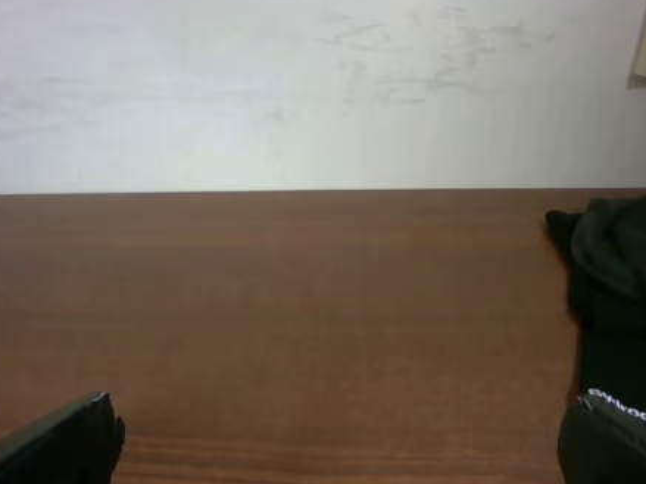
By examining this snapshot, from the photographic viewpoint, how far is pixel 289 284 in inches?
17.56

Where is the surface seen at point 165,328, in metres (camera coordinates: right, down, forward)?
(-0.129, 0.071, 0.396)

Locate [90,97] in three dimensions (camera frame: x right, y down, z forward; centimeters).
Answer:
(-28.1, -17.5, 58.5)

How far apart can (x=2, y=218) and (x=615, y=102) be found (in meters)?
0.765

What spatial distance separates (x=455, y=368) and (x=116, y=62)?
504 mm

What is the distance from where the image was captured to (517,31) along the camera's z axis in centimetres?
53.5

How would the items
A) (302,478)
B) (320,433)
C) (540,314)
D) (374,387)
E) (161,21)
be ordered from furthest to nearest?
(161,21) > (540,314) > (374,387) > (320,433) > (302,478)

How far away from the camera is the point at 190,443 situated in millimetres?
296

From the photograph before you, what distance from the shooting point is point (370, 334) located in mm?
380

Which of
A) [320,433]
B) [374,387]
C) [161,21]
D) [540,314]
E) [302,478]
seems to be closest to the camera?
[302,478]

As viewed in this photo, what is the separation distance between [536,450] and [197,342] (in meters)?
0.251

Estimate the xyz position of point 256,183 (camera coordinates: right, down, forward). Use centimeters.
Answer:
(-8.7, -7.7, 63.4)

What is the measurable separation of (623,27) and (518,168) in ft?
0.631

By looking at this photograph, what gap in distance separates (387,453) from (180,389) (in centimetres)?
15.0

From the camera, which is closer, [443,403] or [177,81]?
[443,403]

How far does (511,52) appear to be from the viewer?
0.546 m

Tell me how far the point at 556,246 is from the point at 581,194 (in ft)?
0.504

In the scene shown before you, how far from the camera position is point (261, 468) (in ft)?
0.916

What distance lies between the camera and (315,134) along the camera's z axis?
599 mm

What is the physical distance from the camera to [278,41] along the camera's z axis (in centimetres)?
54.8

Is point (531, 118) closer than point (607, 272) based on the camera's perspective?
No

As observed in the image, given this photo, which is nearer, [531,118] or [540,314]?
[540,314]

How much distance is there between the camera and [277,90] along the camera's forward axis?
57.4cm
